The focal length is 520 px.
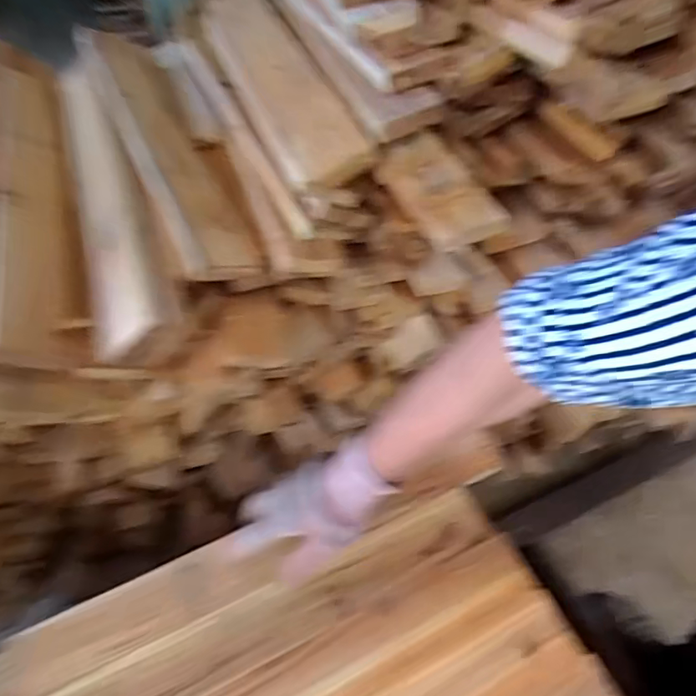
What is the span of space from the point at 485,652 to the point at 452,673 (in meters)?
0.036

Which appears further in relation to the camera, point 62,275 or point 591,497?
point 591,497

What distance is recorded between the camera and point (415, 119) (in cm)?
45.3

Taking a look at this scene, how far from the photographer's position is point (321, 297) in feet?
2.098

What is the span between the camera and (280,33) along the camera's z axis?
0.649 meters

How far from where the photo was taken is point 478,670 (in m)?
0.449

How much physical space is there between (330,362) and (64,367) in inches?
13.73

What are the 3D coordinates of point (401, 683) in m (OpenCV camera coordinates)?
(0.047, 0.294, 0.446)

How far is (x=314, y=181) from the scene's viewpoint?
455 mm

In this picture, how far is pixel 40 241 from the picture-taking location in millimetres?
526

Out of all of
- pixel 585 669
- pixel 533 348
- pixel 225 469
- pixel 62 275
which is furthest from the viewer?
pixel 225 469

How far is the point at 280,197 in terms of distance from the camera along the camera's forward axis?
1.768 ft

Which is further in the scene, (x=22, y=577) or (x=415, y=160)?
(x=22, y=577)

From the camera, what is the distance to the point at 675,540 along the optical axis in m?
1.168

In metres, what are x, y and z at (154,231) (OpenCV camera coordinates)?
(-0.185, -0.113, 0.510)

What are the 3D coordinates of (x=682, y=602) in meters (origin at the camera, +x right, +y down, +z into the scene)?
(0.745, 0.566, 1.103)

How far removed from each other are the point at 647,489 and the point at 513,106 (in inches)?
41.17

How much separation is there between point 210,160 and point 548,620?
605mm

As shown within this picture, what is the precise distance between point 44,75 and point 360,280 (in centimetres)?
51.7

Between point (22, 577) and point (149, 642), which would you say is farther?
point (22, 577)

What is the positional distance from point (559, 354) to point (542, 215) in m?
0.342

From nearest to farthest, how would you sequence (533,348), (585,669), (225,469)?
(533,348) < (585,669) < (225,469)

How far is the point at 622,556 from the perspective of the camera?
1.135 m
